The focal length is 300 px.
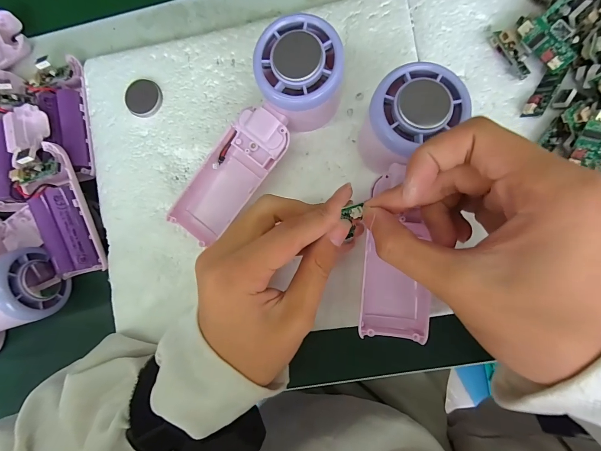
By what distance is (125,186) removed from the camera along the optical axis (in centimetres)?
24.3

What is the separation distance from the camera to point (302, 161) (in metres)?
0.232

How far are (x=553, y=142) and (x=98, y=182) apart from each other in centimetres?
34.7

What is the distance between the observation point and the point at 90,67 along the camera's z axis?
0.251 m

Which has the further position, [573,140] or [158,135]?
[158,135]

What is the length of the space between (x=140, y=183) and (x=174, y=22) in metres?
0.143

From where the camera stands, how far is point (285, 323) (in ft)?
0.549

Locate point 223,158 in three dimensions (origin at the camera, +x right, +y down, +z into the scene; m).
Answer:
(-0.057, -0.049, 0.218)

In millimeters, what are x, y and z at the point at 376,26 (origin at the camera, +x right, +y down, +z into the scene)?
(58, -152, 228)

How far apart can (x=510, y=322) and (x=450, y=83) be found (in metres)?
0.132

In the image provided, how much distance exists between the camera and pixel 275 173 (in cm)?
22.9

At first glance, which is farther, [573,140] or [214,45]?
[214,45]

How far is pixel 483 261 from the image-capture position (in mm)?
128

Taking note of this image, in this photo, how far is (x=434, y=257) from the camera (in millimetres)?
138

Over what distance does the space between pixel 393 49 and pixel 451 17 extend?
0.160 feet

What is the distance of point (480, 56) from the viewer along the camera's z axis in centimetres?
22.3

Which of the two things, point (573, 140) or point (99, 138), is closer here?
point (573, 140)

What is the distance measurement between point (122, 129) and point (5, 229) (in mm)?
137

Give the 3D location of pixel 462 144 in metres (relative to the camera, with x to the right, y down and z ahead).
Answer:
(0.068, -0.034, 0.127)

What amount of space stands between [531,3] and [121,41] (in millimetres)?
329

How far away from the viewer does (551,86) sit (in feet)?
0.689
